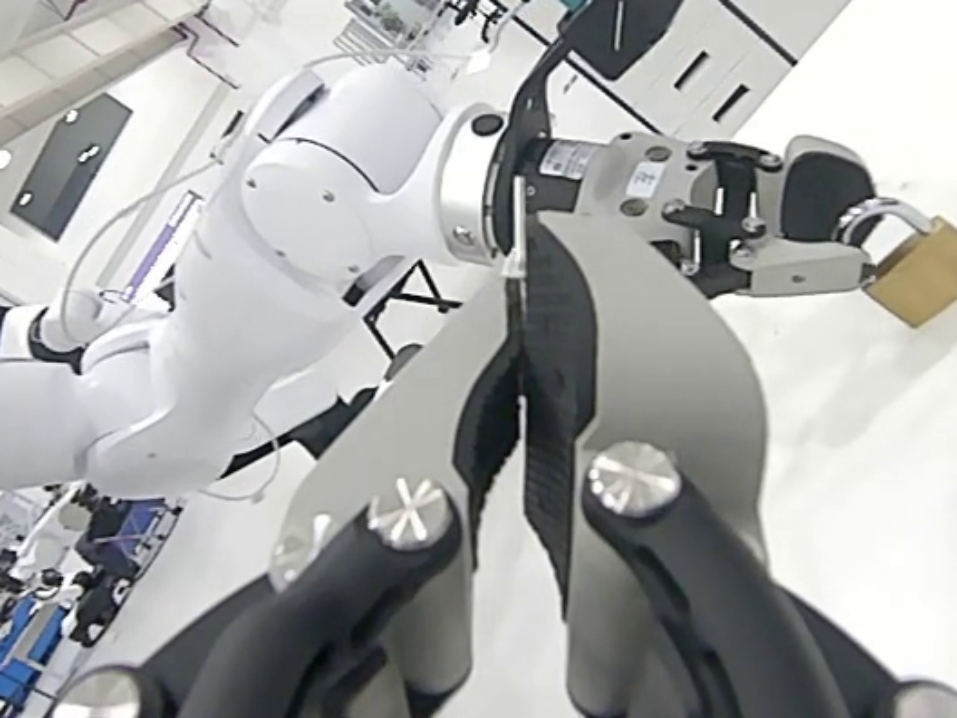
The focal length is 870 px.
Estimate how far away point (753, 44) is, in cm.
222.6
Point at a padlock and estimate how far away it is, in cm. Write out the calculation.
Pixel: (941, 261)
Opposite edges: (867, 292), (940, 219)
Size in pixels = √((940 - 867)² + (292 - 219)²) = 103 px
Real size ≈ 4.2 cm
Depth = focal length · real size / size in pixels = 870 · 4.2 / 103 = 35.5 cm
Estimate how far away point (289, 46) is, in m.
6.125
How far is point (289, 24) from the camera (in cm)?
610.9
